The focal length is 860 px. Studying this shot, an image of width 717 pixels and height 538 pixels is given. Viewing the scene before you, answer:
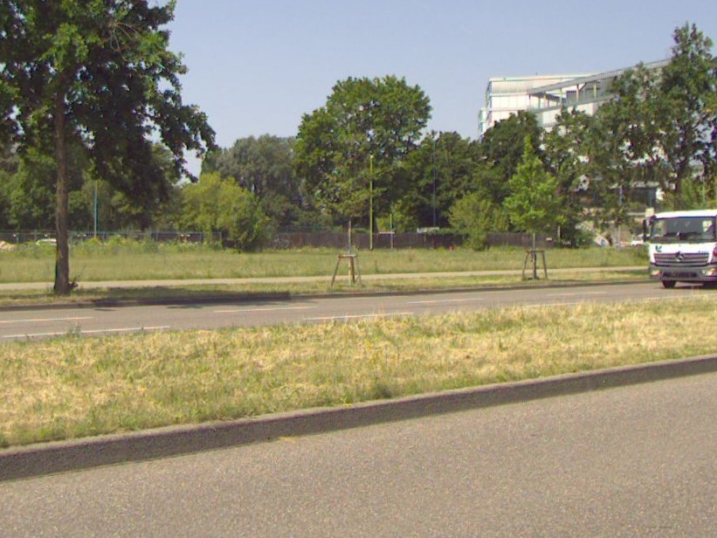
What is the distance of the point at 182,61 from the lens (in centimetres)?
1977

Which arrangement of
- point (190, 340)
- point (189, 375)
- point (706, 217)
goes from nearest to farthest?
point (189, 375)
point (190, 340)
point (706, 217)

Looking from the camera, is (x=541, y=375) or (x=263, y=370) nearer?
(x=263, y=370)

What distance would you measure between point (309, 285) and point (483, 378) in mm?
17155

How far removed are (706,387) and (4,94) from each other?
16.7m

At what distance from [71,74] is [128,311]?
10.1m

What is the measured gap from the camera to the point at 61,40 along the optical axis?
1807 cm

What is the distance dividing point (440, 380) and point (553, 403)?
3.17 feet

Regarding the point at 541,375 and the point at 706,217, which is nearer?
the point at 541,375

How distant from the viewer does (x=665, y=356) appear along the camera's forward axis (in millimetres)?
9838

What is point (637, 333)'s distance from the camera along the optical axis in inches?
426

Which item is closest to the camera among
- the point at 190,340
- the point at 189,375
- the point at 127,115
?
the point at 189,375

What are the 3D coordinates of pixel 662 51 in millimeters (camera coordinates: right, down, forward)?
(13218, -9335, 40550)

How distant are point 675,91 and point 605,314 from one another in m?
30.4

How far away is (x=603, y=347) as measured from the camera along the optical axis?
32.1 ft

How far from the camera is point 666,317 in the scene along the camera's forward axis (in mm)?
13203

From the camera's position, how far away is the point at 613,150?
40341 mm

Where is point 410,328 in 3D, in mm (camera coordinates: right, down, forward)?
(591, 696, 10822)

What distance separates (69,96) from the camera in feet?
69.7

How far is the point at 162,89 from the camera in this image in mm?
21531

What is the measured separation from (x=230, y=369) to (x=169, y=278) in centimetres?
2003

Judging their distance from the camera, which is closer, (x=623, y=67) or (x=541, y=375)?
(x=541, y=375)

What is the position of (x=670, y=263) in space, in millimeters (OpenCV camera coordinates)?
(10460, -226, 31790)
